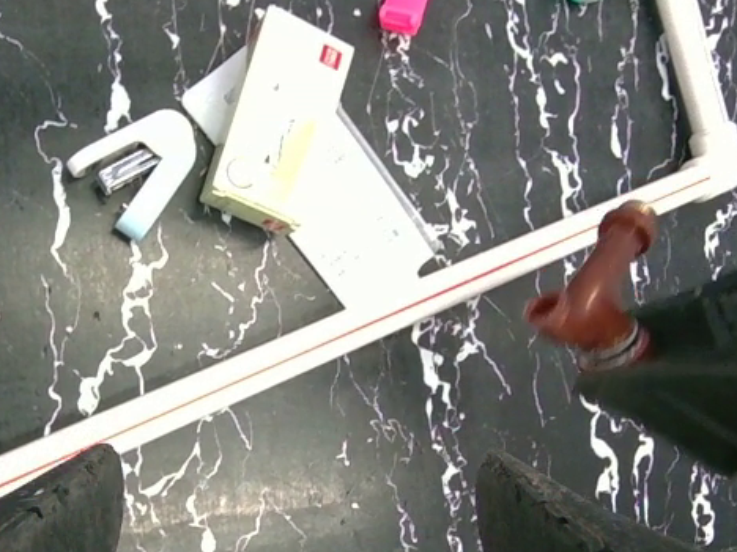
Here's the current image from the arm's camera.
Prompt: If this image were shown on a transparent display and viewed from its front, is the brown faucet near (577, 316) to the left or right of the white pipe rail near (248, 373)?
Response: Right

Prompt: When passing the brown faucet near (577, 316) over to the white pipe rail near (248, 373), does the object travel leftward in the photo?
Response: Yes

